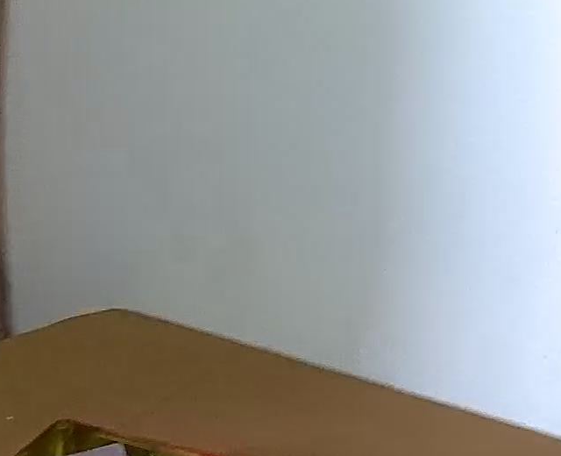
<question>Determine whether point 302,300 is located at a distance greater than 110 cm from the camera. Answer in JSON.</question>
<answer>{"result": false}</answer>
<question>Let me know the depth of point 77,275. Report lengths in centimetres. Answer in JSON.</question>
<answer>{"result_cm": 83.7}</answer>
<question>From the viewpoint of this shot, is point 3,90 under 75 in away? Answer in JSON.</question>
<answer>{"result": true}</answer>
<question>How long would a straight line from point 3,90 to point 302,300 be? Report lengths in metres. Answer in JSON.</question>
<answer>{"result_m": 0.654}</answer>
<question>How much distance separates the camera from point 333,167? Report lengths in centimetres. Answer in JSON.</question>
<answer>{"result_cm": 63.8}</answer>
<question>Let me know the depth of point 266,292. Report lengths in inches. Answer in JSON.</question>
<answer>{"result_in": 27.2}</answer>
